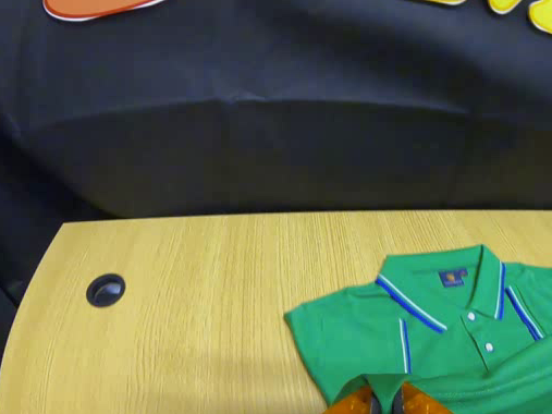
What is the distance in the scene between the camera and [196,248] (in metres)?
0.44

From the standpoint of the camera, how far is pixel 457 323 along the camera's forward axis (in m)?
0.30

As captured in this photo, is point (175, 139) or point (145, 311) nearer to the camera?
point (145, 311)

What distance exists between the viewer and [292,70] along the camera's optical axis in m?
0.36

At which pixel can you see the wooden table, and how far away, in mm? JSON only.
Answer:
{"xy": [168, 364], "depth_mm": 298}

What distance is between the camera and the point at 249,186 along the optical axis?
1.532 feet

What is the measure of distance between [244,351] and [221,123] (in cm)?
28.0

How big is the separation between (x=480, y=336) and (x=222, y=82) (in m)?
0.42

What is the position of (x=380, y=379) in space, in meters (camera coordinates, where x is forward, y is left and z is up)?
(0.127, -0.041, -0.084)

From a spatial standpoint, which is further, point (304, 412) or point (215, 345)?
point (215, 345)

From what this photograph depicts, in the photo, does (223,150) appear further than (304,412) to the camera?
Yes

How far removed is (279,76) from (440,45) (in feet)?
0.60

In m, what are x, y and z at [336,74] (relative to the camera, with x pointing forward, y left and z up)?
(0.362, -0.057, 0.169)

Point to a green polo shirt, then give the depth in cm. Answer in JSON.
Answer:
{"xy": [461, 331], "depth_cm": 29.5}

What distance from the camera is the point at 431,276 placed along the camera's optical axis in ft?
1.21

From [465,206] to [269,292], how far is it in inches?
13.57

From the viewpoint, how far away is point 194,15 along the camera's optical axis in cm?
32.0

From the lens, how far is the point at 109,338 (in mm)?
326

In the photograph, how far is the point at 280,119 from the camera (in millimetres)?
400
